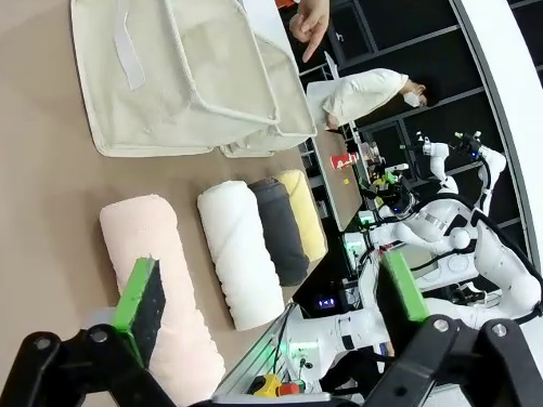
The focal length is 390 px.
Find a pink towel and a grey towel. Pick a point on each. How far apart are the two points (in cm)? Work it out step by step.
Pink towel: pixel (139, 225), depth ≈ 34.9 cm
Grey towel: pixel (281, 231), depth ≈ 69.7 cm
Gap in the image plane ≈ 16.1 cm
Depth gap = 69.7 - 34.9 = 34.8 cm
Straight-line distance = sqrt(gap in the image plane^2 + depth gap^2) = sqrt(16.1^2 + 34.8^2) = 38.3 cm
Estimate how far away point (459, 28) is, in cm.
367.5
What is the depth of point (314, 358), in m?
0.977
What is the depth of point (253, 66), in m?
0.636
